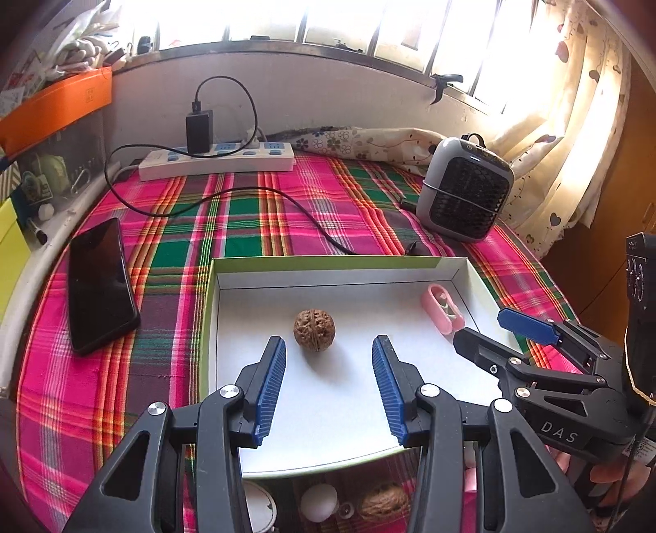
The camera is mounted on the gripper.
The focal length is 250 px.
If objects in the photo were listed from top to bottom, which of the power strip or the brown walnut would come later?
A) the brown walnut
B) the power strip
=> A
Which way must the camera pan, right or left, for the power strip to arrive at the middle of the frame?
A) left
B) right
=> A
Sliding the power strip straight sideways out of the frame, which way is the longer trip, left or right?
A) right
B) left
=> A
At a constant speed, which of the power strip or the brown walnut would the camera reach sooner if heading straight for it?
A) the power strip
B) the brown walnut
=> B
